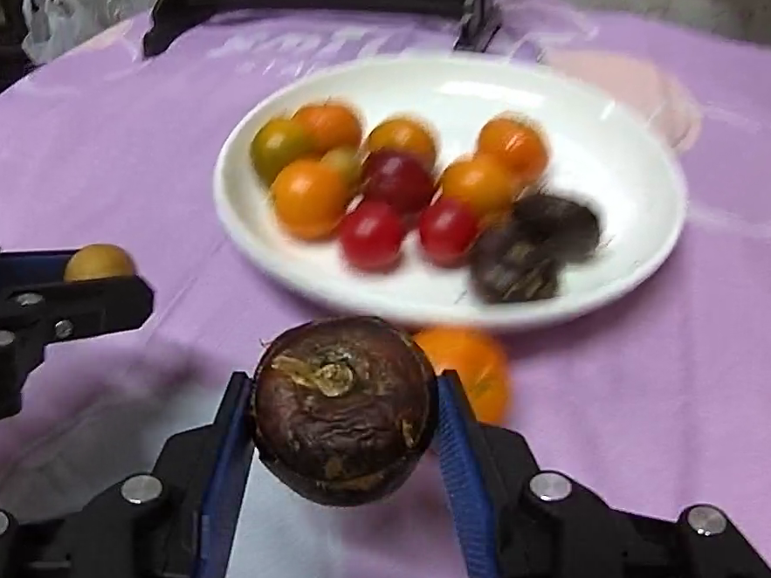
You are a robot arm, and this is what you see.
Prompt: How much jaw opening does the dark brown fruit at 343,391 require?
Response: ~1.5 inches

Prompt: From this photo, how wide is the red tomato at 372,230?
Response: ~1.1 inches

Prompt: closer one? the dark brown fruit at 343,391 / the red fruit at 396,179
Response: the dark brown fruit

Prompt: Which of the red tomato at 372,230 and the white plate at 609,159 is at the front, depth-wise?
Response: the red tomato

